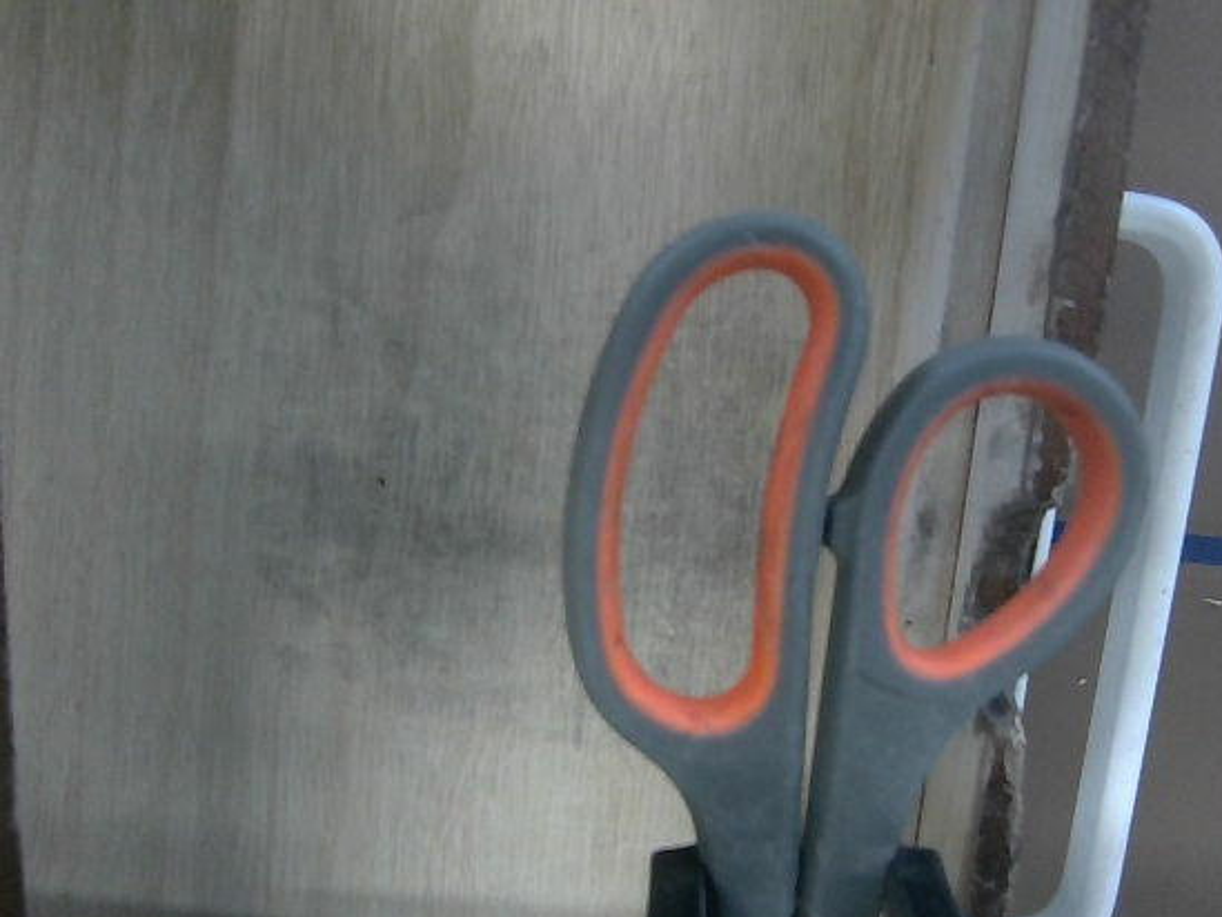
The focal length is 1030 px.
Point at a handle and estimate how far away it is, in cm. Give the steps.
Pixel: (728, 746)
Endpoints: (565, 566), (812, 598)
Size in pixels = sqrt((812 - 565)^2 + (598 - 566)^2) = 249 px
True size: about 3.5 cm
Depth = focal length * true size / size in pixels = 1030 * 3.5 / 249 = 14.5 cm
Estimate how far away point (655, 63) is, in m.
0.229
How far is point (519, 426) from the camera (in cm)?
23.9
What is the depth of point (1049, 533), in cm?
19.2
